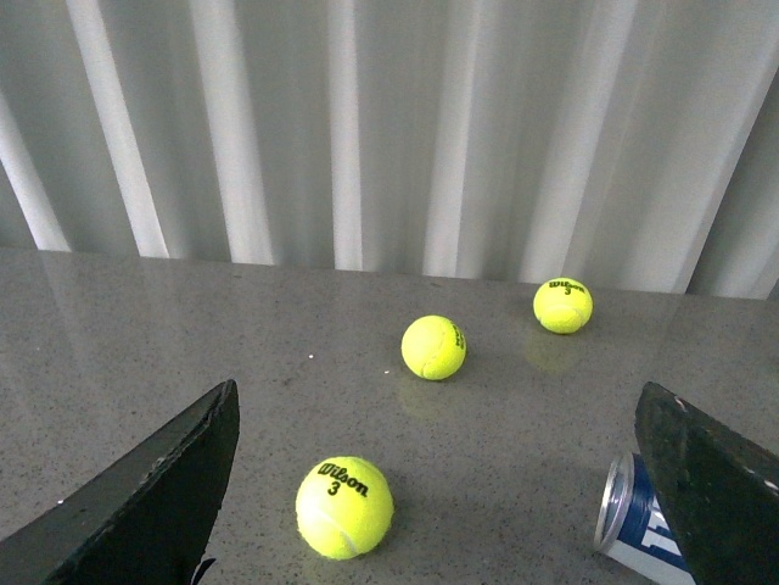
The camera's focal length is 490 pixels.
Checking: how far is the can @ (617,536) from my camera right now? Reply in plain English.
The depth of the can @ (617,536) is 12.1in.

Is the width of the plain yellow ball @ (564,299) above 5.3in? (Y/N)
N

